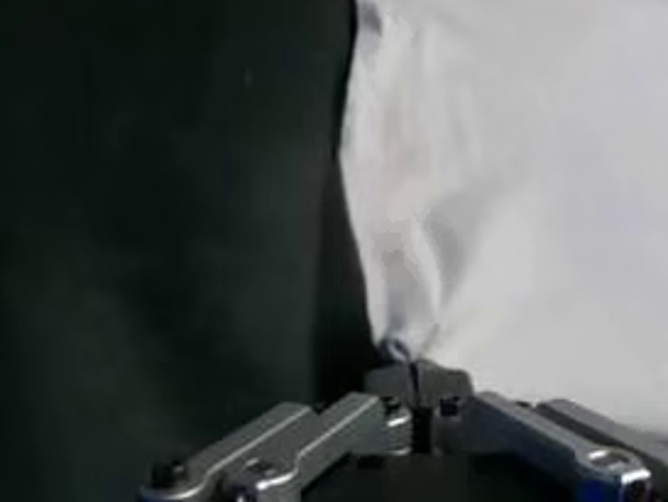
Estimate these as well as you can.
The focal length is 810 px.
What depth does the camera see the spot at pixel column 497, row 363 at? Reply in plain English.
From the viewpoint of this photo, the spot at pixel column 497, row 363 is 266 mm away.
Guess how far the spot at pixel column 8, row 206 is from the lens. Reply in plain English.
From the viewpoint of this photo, the spot at pixel column 8, row 206 is 266 mm away.
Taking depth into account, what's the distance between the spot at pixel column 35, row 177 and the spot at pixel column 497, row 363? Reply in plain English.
Between the spot at pixel column 35, row 177 and the spot at pixel column 497, row 363, the distance is 168 mm.
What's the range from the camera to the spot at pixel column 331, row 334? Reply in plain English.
The spot at pixel column 331, row 334 appears at a camera distance of 253 mm.
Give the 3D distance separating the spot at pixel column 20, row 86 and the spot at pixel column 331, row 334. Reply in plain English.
The direct distance between the spot at pixel column 20, row 86 and the spot at pixel column 331, row 334 works out to 161 mm.
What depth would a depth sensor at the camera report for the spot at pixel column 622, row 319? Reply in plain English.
Measured from the camera, the spot at pixel column 622, row 319 is 283 mm away.
